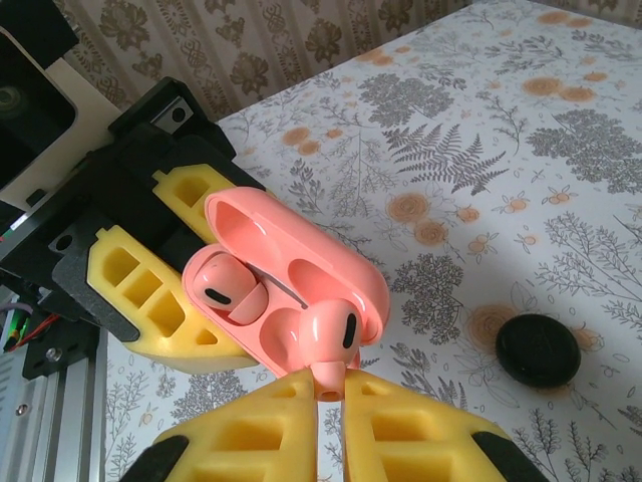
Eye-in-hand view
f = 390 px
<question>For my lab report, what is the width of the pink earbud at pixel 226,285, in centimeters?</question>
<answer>Around 1.4 cm, I'd say.</answer>
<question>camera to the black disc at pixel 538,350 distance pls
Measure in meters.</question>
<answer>Looks like 0.247 m.</answer>
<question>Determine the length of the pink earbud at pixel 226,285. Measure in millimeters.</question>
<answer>That's around 21 mm.</answer>
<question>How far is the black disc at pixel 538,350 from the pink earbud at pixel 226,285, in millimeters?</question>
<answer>It's about 223 mm.</answer>
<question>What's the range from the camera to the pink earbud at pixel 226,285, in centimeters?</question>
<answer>Around 10.5 cm.</answer>
